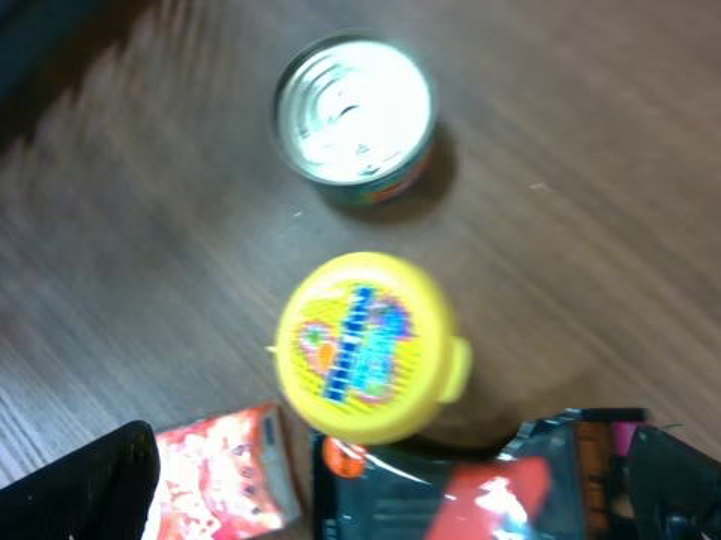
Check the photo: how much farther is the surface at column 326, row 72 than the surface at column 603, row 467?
3.2 cm
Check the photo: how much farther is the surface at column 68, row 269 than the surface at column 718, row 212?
4.7 cm
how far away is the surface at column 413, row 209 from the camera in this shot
24.3 cm
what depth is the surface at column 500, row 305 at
22.8 cm
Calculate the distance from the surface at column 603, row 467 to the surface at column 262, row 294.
17.3 cm
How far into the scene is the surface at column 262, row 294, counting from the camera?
24.7 cm
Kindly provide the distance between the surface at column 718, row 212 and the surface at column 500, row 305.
11.3 cm
